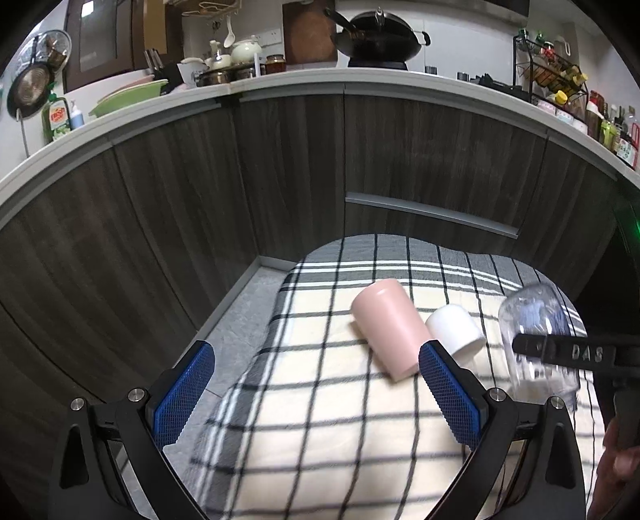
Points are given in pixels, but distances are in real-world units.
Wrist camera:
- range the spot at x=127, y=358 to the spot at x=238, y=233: 60cm.
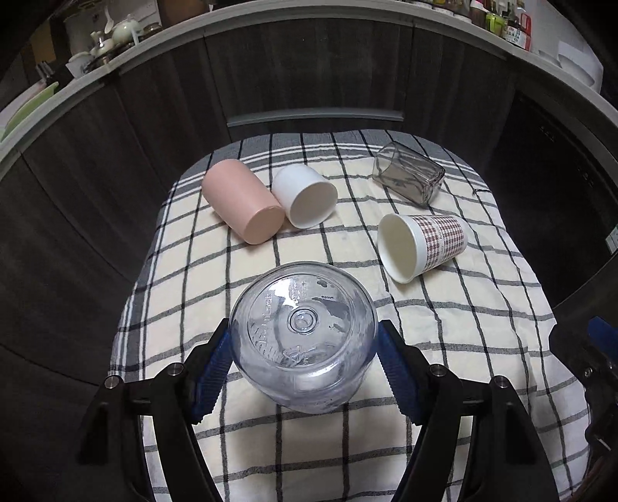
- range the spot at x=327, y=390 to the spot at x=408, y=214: 29cm.
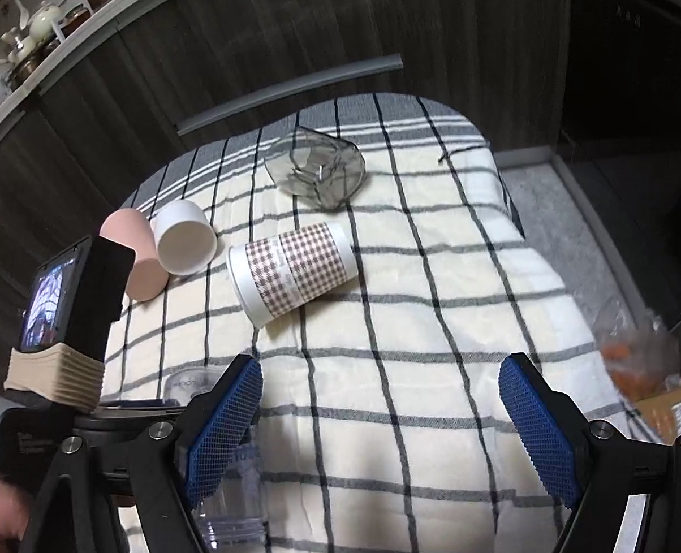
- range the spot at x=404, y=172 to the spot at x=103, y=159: 94cm.
